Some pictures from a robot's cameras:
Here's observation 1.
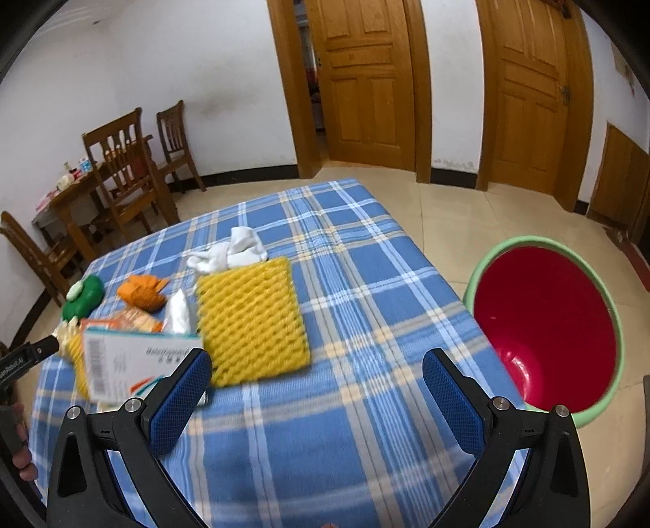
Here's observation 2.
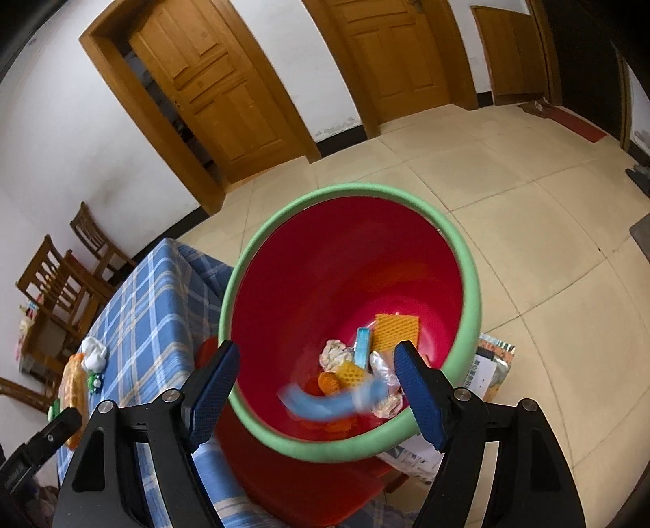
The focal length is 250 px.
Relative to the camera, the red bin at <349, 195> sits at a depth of 240 mm.
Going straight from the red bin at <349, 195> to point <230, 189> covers 2044 mm.
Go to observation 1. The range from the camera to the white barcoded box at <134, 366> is 121 mm.
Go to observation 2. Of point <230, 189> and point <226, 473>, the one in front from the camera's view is point <226, 473>.
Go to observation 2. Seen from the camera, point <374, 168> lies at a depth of 1274 mm.
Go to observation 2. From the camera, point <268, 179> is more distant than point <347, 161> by 328 mm.
